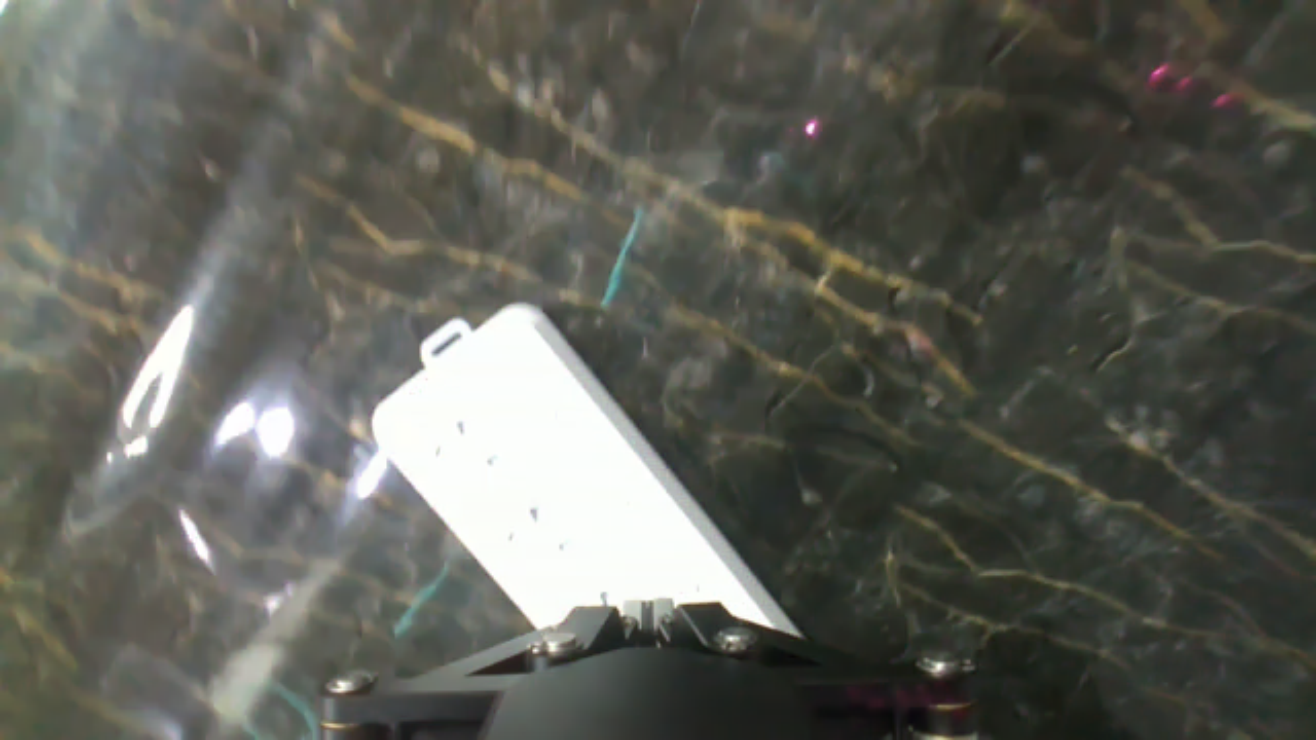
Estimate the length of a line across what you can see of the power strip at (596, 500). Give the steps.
Physical size: about 7.6 cm
Edges: (495, 581), (654, 454)
Apparent size = sqrt((654 - 495)^2 + (581 - 454)^2) = 203 px
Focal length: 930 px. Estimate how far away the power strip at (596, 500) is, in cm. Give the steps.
Distance = focal length * physical size / apparent size = 930 * 7.6 / 203 = 34.8 cm
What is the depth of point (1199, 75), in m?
0.32
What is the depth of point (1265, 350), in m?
0.34
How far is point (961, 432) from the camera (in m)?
0.35
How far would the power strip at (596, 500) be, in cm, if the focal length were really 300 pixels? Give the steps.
Distance = focal length * physical size / apparent size = 300 * 7.6 / 203 = 11.2 cm
